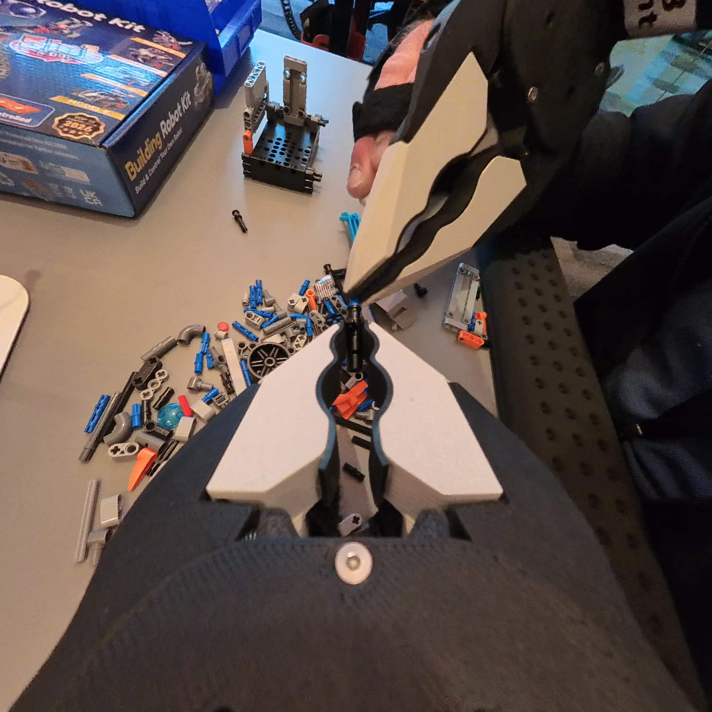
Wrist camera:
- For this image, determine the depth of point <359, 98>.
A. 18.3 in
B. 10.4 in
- A.
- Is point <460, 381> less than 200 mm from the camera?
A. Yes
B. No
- B.
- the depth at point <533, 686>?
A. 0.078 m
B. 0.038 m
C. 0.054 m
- B.
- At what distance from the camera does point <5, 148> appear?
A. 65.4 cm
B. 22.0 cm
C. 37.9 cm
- B.
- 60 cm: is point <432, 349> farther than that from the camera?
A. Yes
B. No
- B.
